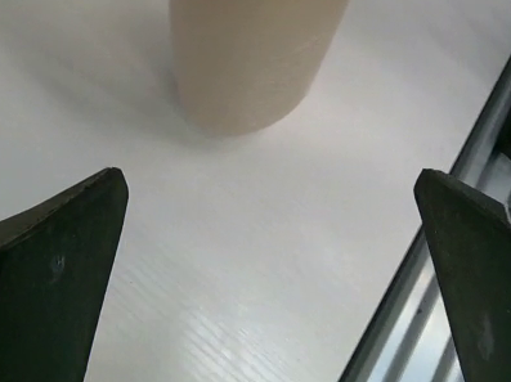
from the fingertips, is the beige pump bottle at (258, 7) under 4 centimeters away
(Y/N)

N.

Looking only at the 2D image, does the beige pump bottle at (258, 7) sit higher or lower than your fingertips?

Higher.

